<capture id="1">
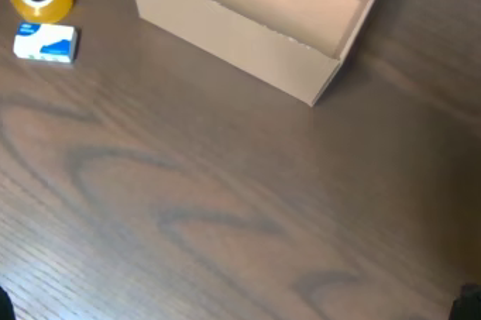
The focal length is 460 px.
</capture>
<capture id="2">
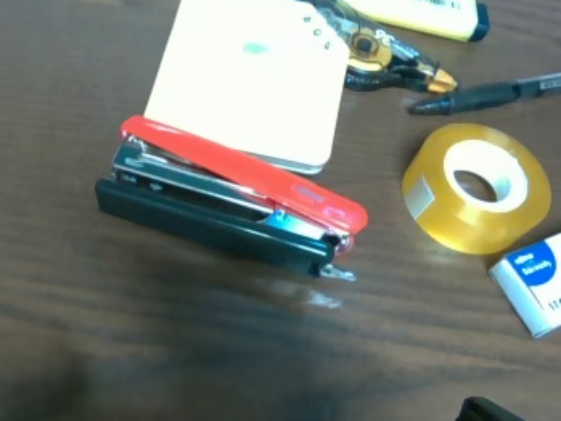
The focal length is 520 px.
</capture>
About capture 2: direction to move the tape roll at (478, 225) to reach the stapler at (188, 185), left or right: left
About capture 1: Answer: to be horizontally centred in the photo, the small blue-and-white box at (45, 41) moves right.
